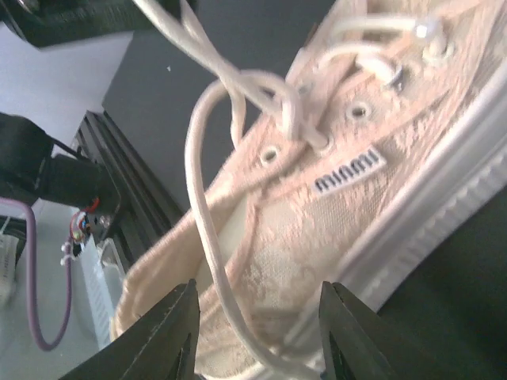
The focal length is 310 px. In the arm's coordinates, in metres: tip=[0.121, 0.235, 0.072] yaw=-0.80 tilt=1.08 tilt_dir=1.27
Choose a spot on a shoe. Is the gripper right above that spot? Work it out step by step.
Shoe: pixel (375, 150)
Going straight down, the gripper lands at: (294, 302)
Gap right in the image ≈ 0.038 m
Gap up in the image ≈ 0.044 m
Image right, in the arm's axes = (cos(yaw), sin(yaw)) = (cos(-0.80), sin(-0.80)) = (0.697, -0.717)
Image up, in the arm's axes = (-sin(yaw), cos(yaw)) = (0.717, 0.697)
Move = gap right × image right + gap up × image up = 0.038 × (0.697, -0.717) + 0.044 × (0.717, 0.697) = (0.058, 0.003) m
New position = tip + move = (0.121, 0.235) + (0.058, 0.003) = (0.179, 0.238) m
Length of the move = √(0.058² + 0.003²) = 0.058 m
Lined up (within 0.02 m)? 0.058 ≥ 0.02, so no
